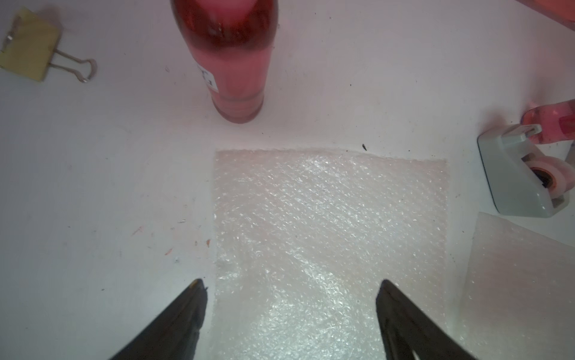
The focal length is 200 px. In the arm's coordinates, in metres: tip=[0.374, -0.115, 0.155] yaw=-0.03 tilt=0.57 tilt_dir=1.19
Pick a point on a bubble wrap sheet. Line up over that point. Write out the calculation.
Bubble wrap sheet: pixel (330, 233)
Spot straight below the gripper: (262, 232)
Offset right in the picture ≈ 0.082 m
Offset up in the picture ≈ -0.005 m
Picture right, in the arm's axes = (cos(yaw), sin(yaw)) = (cos(-0.03), sin(-0.03)) = (1.000, -0.030)
Picture up, in the arm's axes = (-sin(yaw), cos(yaw)) = (0.030, 1.000)
Move = offset right * picture right + offset up * picture up = 0.082 * (1.000, -0.030) + (-0.005) * (0.030, 1.000) = (0.082, -0.007) m
Goal = tip + move = (0.374, -0.115) + (0.082, -0.007) = (0.456, -0.122) m
Distance to move = sqrt(0.082^2 + (-0.007)^2) = 0.082 m
Lined up already (within 0.02 m)? 0.082 >= 0.02, so no
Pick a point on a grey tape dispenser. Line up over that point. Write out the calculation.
Grey tape dispenser: pixel (523, 174)
Spot straight below the gripper: (262, 232)
Offset right in the picture ≈ 0.340 m
Offset up in the picture ≈ 0.064 m
Picture right, in the arm's axes = (cos(yaw), sin(yaw)) = (cos(-0.03), sin(-0.03)) = (1.000, -0.030)
Picture up, in the arm's axes = (-sin(yaw), cos(yaw)) = (0.030, 1.000)
Move = offset right * picture right + offset up * picture up = 0.340 * (1.000, -0.030) + 0.064 * (0.030, 1.000) = (0.342, 0.054) m
Goal = tip + move = (0.374, -0.115) + (0.342, 0.054) = (0.716, -0.061) m
Distance to move = sqrt(0.342^2 + 0.054^2) = 0.346 m
Lined up already (within 0.02 m)? 0.346 >= 0.02, so no
